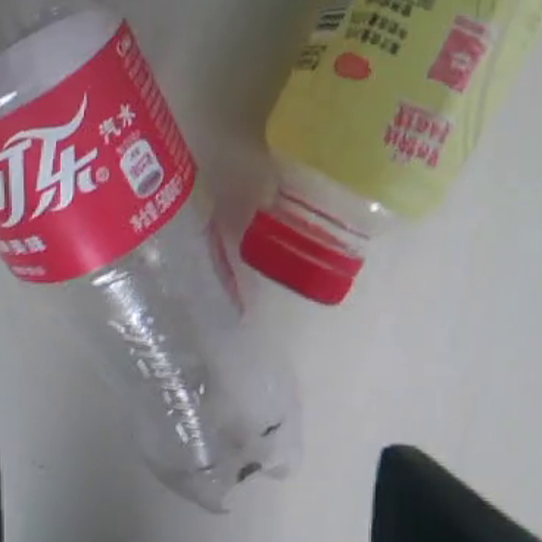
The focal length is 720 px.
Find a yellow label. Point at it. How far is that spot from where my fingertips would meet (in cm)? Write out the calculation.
Where the fingertips would meet: at (196, 499), depth ≈ 12.0 cm
Yellow label: at (413, 58), depth ≈ 21.0 cm
Forward = object depth - fingertip depth = 21.0 - 12.0 = 9.0 cm
Right of the fingertips ≈ 6.3 cm
Down from the fingertips ≈ -10.2 cm
Straight-line distance = √(forward² + right² + down²) = √(9.0² + 6.3² + (-10.2)²) = 15.0 cm
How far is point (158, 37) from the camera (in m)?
0.24
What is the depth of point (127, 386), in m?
0.28
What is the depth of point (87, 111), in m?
0.17
